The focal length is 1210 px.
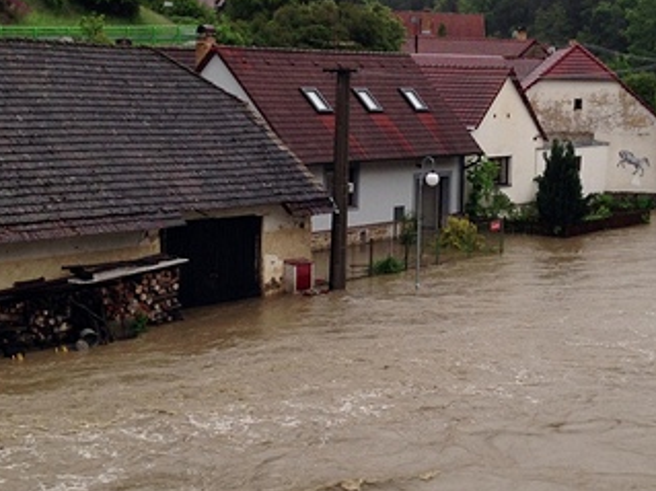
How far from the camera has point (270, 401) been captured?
56.8 feet

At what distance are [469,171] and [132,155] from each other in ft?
46.9

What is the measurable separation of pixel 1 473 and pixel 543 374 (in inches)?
345

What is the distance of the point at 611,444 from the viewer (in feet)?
51.5

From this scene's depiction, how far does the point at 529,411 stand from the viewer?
55.9 feet

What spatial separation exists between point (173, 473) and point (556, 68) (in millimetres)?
31459

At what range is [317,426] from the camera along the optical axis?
16.1m

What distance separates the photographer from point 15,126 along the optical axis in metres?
21.6

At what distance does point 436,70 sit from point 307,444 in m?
24.2

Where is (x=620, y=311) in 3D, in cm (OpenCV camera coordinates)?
(585, 132, 2407)

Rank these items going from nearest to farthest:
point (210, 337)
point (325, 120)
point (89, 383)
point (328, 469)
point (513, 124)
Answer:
point (328, 469) < point (89, 383) < point (210, 337) < point (325, 120) < point (513, 124)

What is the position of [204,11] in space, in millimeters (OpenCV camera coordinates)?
(-6617, -12584, 65234)

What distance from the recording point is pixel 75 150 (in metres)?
21.9

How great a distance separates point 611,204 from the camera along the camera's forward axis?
38.6m

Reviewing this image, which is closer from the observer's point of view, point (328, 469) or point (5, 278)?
point (328, 469)

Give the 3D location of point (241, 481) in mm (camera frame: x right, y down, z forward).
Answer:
(-1002, 2747, 14020)

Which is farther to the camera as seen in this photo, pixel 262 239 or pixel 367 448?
pixel 262 239

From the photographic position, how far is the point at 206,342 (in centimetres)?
2092

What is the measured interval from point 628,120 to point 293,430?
30035mm

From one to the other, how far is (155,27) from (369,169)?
19982 millimetres

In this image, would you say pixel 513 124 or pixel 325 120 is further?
pixel 513 124

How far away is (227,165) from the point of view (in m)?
24.3

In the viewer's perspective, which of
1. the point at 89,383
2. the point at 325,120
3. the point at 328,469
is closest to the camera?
the point at 328,469
